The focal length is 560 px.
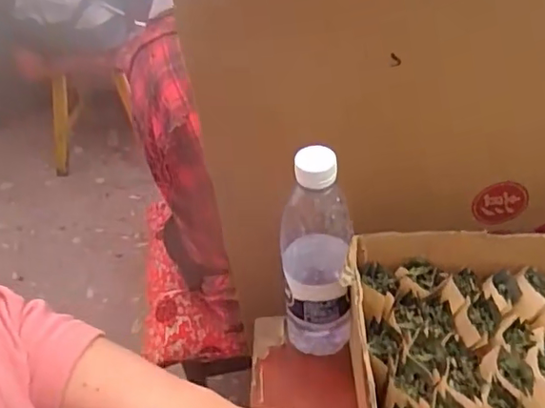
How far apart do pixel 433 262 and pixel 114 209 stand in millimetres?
1817

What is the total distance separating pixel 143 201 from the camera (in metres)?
2.141

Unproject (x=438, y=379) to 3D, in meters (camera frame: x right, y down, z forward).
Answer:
(0.121, 0.128, 0.411)

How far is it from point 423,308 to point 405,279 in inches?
1.07

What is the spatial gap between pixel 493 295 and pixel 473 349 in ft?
0.160

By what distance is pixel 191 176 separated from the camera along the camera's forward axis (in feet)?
2.633

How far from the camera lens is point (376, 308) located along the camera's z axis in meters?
0.458

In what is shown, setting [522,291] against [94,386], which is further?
[522,291]

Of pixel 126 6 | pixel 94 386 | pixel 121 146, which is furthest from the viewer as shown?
pixel 121 146

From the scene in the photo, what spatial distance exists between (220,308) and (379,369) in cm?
67.3

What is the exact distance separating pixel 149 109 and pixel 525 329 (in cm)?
57.1

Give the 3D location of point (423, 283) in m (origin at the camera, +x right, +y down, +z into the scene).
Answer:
(0.128, 0.067, 0.479)

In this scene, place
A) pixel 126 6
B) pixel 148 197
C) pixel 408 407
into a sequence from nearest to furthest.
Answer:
pixel 408 407
pixel 126 6
pixel 148 197

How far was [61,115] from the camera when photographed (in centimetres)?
241.0

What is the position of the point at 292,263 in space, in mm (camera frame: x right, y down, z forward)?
(19, 54, 515)

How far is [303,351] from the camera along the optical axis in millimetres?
566

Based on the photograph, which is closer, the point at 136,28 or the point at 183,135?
the point at 183,135

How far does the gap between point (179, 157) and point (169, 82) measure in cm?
10.6

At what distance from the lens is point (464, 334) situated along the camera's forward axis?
457 mm

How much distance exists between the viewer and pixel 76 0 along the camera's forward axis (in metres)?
2.035

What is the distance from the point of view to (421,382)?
1.391 feet

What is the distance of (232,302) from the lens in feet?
3.354

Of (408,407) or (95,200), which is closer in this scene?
(408,407)
